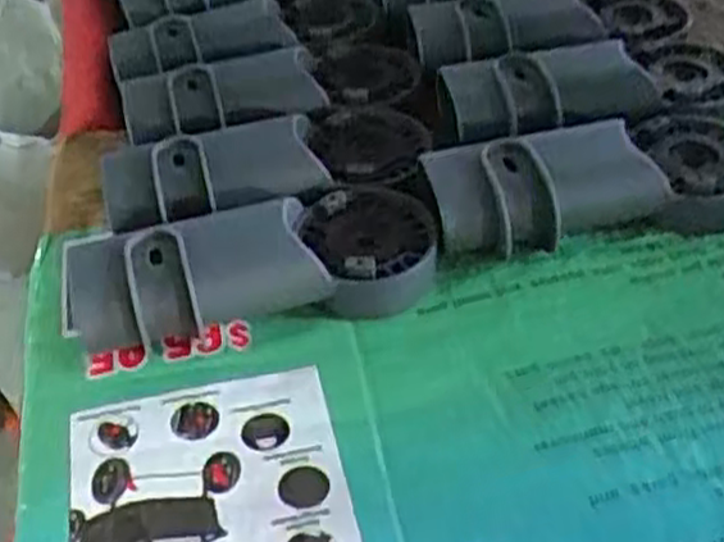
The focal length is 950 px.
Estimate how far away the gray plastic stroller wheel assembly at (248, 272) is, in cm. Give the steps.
Edge pixels: (62, 289), (436, 243)
True span ~ 17.0 cm
Span in pixels = sqrt((436 - 62)**2 + (289 - 243)**2) = 377 px
Distance = focal length * true span / span in pixels = 950 * 17.0 / 377 = 42.8 cm
